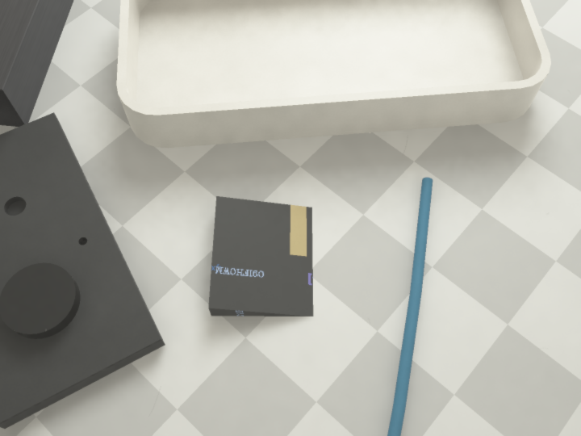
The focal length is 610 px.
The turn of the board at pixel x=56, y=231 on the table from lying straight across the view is 61 deg.
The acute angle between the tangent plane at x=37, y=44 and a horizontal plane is 90 deg.
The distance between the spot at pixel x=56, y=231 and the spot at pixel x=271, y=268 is 11cm.
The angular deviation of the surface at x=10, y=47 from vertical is 90 deg.
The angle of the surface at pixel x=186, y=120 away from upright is 0 deg.
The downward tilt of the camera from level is 62 deg.
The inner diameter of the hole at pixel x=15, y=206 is 1cm.
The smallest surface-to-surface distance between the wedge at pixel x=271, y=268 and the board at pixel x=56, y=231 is 3cm.
